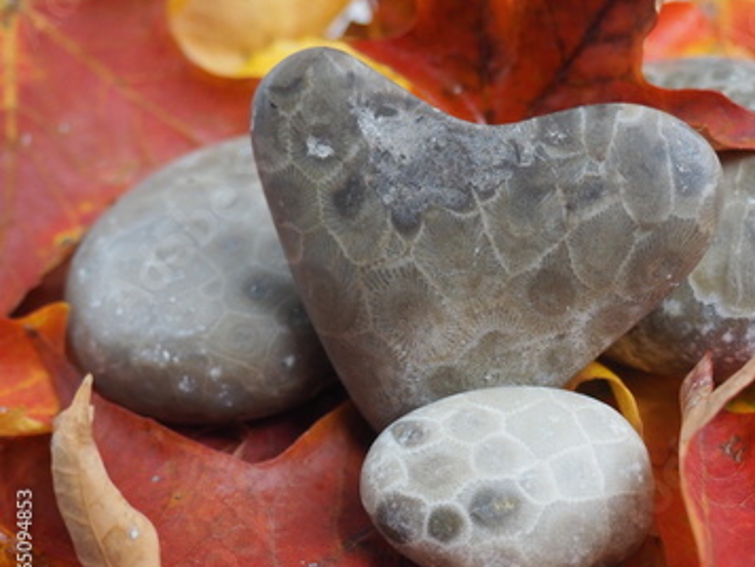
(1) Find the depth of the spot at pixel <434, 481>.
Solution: 21.6 centimetres
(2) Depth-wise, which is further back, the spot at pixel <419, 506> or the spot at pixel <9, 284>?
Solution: the spot at pixel <9, 284>
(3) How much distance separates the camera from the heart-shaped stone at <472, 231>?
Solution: 22.2 centimetres
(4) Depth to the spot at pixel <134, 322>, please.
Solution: 24.5 centimetres
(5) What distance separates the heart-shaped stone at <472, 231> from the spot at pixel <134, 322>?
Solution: 5.5 centimetres
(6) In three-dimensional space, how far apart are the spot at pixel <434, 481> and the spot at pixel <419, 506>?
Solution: 0.4 centimetres
